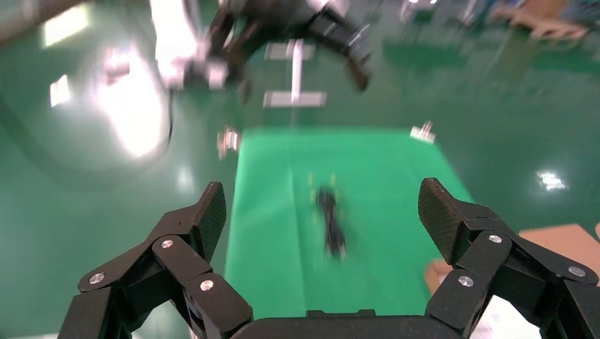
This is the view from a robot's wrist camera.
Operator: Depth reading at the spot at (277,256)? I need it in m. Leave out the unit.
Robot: 0.610
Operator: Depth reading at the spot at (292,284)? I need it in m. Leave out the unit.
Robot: 0.569
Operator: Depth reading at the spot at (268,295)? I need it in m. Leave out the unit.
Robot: 0.553
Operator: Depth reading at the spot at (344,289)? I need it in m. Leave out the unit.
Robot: 0.564
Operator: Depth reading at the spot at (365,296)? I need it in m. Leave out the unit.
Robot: 0.557
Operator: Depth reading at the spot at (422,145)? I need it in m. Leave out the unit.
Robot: 0.887
